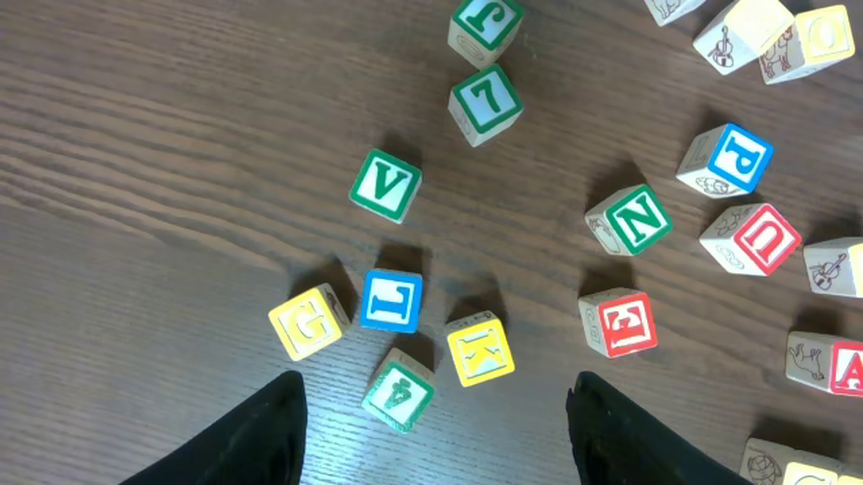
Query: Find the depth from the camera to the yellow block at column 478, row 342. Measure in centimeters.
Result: That's 23.3 centimeters.
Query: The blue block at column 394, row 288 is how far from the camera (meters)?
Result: That's 0.232 meters.
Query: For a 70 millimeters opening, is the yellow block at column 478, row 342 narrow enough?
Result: Yes
